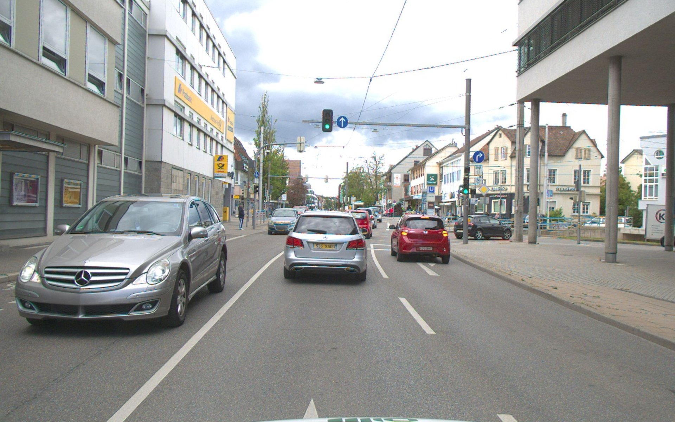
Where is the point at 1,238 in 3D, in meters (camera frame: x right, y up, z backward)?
(-10.02, -0.87, -16.65)

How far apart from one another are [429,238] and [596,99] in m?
14.9

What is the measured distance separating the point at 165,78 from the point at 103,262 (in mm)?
25221

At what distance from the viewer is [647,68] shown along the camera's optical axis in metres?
21.6

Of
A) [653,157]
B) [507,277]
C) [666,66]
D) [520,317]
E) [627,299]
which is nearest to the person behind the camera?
[520,317]

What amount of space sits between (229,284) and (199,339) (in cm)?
415

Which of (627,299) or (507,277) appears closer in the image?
(627,299)

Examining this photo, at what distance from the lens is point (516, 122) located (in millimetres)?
30925

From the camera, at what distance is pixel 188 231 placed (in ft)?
27.6

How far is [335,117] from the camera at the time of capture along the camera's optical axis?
90.3 feet

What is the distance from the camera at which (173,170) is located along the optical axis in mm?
32273

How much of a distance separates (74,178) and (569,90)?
2111 centimetres

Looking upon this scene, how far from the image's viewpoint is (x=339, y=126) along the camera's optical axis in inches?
1091

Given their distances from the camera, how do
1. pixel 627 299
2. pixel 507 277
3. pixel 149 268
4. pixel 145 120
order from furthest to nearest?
pixel 145 120
pixel 507 277
pixel 627 299
pixel 149 268

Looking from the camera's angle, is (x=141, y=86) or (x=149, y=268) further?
(x=141, y=86)

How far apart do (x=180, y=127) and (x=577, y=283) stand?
26938mm

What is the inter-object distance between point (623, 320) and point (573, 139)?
7116 cm

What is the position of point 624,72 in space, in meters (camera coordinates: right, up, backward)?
(11.03, 5.03, -22.26)

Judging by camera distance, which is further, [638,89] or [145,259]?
[638,89]

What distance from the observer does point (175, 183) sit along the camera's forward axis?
32.9 meters

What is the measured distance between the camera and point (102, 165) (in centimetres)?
2444

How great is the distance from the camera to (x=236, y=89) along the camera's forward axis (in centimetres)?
5440

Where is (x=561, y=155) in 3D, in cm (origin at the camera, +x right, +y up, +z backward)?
(2819, 635, -7332)
